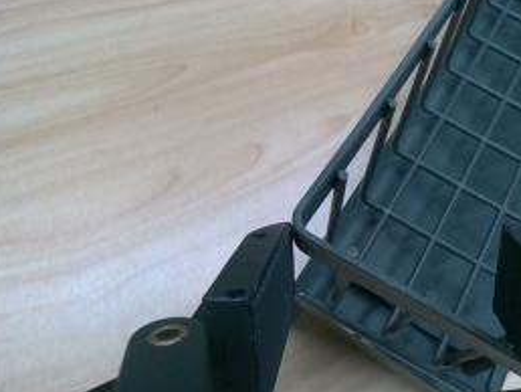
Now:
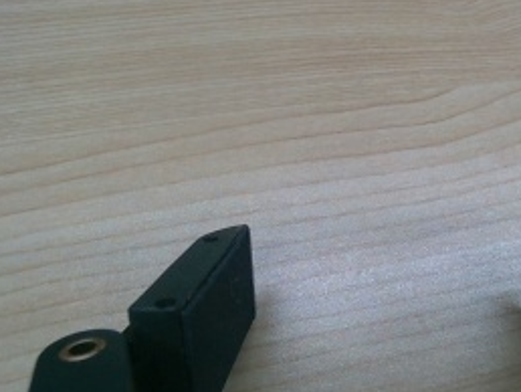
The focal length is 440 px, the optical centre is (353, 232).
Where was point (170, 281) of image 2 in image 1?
on the gripper
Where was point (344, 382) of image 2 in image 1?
out of view
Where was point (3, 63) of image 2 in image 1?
out of view
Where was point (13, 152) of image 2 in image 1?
out of view
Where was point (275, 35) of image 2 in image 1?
out of view
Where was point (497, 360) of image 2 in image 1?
out of view
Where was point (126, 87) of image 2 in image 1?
out of view
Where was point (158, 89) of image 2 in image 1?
out of view
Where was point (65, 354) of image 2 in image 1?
on the gripper
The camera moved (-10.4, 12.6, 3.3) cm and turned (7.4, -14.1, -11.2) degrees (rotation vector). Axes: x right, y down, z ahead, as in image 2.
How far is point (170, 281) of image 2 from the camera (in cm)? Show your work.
Match in image 1: it moves with the camera, so can't triangulate
Depth: about 6.8 cm
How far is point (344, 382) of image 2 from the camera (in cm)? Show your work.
Match in image 1: out of view, so can't triangulate
Depth: about 10.3 cm
